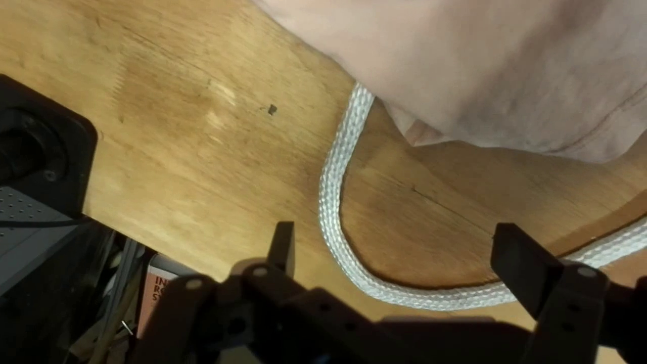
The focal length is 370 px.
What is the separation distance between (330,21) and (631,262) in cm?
22.8

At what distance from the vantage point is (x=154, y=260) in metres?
0.779

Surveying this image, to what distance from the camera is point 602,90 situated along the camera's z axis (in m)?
0.158

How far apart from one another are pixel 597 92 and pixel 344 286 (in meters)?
0.191

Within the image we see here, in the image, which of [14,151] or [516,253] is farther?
[14,151]

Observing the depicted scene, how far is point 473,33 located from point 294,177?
0.423 feet

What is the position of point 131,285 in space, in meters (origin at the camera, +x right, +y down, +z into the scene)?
(-0.707, 0.368, 1.353)

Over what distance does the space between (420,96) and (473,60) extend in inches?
1.10

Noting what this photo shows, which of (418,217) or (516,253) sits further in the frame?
(418,217)

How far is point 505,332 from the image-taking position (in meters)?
0.091

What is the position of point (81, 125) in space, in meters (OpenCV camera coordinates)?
(-0.157, -0.038, 0.239)

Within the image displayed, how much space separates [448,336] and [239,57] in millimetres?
178

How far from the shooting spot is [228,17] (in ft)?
0.655

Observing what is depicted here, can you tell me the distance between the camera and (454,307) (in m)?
0.252

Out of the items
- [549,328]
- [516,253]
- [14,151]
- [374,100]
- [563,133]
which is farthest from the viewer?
[14,151]

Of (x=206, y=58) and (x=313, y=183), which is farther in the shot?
(x=313, y=183)

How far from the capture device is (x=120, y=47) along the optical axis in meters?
0.217

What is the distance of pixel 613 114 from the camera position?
0.530ft

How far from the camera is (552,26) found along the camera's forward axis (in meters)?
0.150

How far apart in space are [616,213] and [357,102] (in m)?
0.163

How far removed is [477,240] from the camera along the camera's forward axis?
0.236 metres

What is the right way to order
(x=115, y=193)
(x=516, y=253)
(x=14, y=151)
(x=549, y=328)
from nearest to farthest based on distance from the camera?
1. (x=549, y=328)
2. (x=516, y=253)
3. (x=14, y=151)
4. (x=115, y=193)

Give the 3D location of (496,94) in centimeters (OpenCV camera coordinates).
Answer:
(7.8, -4.1, 16.9)
